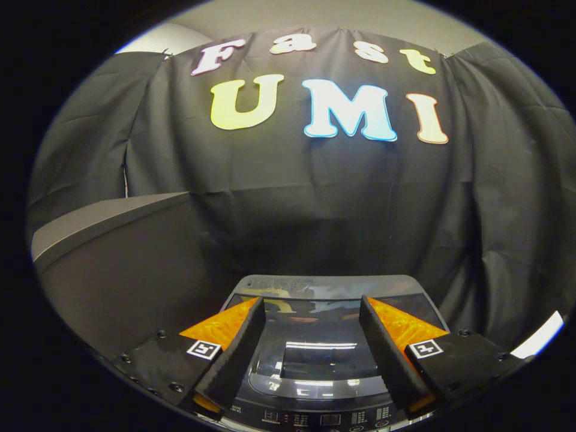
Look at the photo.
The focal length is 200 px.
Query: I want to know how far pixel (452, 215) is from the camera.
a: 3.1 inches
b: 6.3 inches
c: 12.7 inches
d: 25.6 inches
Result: d: 25.6 inches
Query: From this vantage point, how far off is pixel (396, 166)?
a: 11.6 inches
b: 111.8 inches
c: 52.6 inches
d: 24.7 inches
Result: d: 24.7 inches
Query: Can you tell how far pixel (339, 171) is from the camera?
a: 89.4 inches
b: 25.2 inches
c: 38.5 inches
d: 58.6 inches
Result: b: 25.2 inches
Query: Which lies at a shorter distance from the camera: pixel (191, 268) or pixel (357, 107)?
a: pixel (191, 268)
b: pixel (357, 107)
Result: a: pixel (191, 268)
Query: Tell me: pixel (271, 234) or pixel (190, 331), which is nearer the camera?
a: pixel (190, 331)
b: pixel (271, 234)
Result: a: pixel (190, 331)
